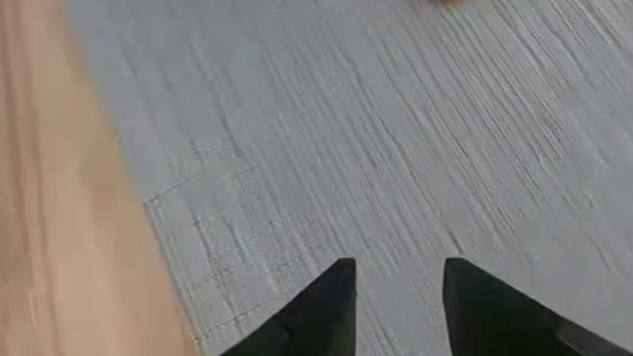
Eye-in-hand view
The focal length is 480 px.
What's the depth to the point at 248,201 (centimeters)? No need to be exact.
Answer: 25 cm.
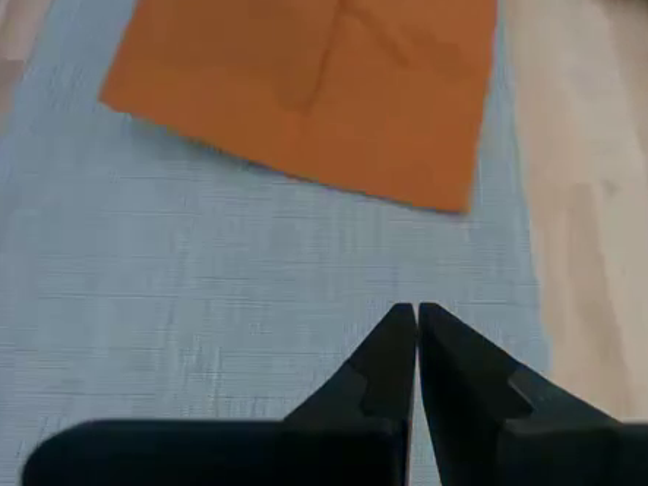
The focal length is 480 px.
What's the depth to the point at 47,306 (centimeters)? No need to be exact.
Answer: 28 cm.
